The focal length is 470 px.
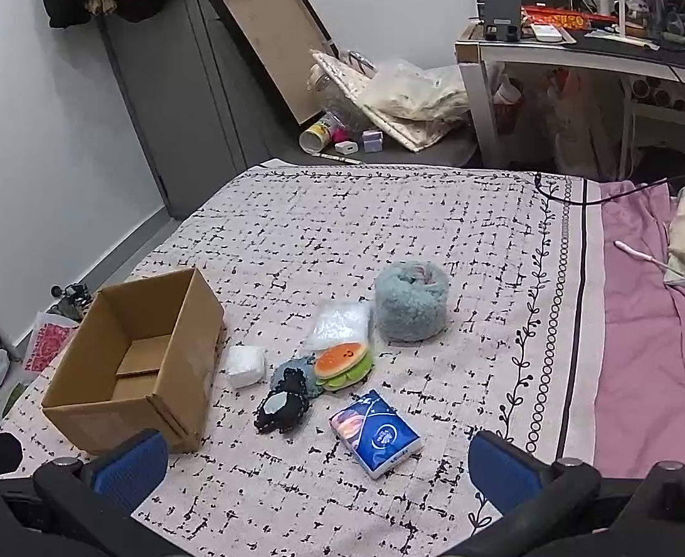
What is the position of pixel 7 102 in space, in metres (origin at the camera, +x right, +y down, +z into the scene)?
(-1.090, -0.618, 1.181)

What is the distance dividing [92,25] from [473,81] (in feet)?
4.852

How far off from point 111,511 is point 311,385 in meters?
0.389

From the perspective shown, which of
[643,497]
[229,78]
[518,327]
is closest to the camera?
[643,497]

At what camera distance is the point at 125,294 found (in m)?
0.551

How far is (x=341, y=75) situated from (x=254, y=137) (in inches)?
24.15

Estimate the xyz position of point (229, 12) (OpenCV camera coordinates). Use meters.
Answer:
(-0.246, -0.611, 0.924)

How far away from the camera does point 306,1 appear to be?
3.818ft

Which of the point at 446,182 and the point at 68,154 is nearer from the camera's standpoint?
the point at 446,182

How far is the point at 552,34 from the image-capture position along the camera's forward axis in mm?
640

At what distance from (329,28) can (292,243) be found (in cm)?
82.8

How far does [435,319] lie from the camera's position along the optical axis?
1.482 feet

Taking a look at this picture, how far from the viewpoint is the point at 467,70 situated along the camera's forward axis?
2.388 feet

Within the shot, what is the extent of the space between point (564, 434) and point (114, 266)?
5.648 feet

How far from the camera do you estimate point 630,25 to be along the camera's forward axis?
2.301ft

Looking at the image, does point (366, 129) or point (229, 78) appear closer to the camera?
point (366, 129)

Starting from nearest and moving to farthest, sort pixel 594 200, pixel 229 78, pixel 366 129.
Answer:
1. pixel 594 200
2. pixel 366 129
3. pixel 229 78

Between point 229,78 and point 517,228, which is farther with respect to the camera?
point 229,78

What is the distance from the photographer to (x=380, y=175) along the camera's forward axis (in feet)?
2.684

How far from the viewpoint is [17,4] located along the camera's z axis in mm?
1093

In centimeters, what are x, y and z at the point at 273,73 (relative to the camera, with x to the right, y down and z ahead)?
(-15.3, -47.7, 100.2)

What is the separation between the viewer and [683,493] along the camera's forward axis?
6.4 cm

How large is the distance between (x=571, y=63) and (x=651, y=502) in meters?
0.758
